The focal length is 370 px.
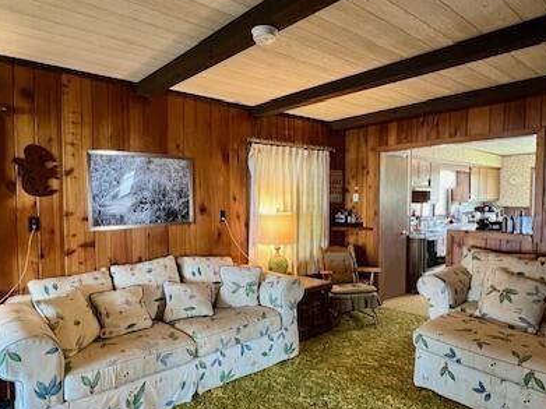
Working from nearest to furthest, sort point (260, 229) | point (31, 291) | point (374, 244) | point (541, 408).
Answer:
point (541, 408)
point (31, 291)
point (260, 229)
point (374, 244)

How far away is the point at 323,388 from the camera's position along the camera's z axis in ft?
8.48

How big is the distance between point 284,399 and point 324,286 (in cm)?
141

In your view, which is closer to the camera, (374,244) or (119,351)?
(119,351)

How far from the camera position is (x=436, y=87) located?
10.9 feet

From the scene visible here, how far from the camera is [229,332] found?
8.66ft

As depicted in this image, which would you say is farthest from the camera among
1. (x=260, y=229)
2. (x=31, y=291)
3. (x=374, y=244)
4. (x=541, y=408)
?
(x=374, y=244)

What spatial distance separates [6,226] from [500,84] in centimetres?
406

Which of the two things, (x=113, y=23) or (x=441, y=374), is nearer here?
(x=113, y=23)

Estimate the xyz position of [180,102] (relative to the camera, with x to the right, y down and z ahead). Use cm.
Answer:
(-87, -95, 343)

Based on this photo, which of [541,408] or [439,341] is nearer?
[541,408]

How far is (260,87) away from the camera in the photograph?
3.31m

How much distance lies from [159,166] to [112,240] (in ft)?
2.48

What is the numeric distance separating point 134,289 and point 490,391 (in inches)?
96.8

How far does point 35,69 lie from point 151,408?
2482mm

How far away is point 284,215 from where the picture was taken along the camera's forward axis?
148 inches

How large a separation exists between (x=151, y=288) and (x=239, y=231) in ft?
4.14

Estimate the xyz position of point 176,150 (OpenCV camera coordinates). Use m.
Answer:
(-0.90, -0.50, 3.40)

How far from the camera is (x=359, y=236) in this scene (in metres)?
4.84

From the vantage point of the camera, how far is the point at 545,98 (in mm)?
3327

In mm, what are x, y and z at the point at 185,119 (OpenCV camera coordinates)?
(-833, -795, 3456)

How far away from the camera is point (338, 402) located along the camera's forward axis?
2404 millimetres

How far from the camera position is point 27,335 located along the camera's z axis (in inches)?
72.2
